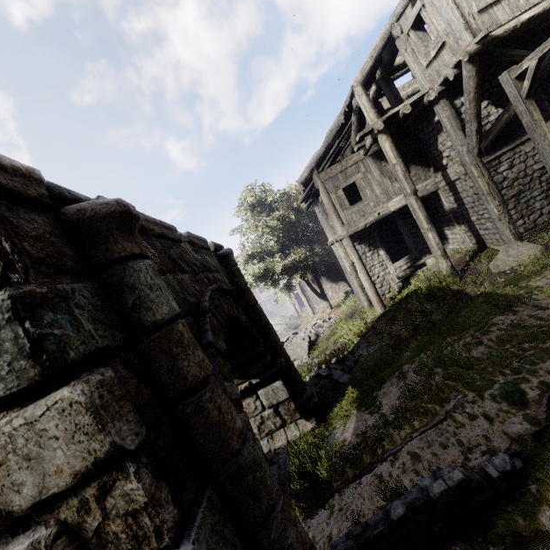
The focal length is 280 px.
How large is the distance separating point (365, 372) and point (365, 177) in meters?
8.64

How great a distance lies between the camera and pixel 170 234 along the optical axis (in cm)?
468

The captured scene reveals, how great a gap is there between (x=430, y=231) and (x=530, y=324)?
5.57 m

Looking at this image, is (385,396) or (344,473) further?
(385,396)

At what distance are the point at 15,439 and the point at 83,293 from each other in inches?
36.7

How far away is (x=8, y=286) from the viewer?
5.49 ft

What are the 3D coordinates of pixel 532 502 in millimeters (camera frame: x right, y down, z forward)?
(2795, 2470, 3020)

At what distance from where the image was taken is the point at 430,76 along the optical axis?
32.0ft

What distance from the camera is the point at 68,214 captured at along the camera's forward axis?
225 centimetres

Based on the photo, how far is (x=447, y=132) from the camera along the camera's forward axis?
1004cm

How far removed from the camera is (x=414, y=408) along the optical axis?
214 inches

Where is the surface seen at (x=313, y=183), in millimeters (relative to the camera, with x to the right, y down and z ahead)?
(2025, -4857, 14848)

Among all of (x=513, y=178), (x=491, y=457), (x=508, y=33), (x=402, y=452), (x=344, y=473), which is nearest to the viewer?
(x=491, y=457)

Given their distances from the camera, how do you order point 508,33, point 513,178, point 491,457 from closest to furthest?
1. point 491,457
2. point 508,33
3. point 513,178

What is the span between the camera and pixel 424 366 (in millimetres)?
6281

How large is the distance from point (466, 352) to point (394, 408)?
74.5 inches

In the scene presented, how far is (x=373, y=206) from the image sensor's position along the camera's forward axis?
12.9 m

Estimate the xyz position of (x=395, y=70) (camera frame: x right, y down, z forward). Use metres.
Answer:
(5.34, -9.02, 12.36)

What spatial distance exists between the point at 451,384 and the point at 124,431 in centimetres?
570

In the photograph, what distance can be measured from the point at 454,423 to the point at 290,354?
41.9 feet

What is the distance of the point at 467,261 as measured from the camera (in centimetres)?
1117

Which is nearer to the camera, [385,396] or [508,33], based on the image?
[385,396]

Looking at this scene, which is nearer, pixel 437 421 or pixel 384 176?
pixel 437 421
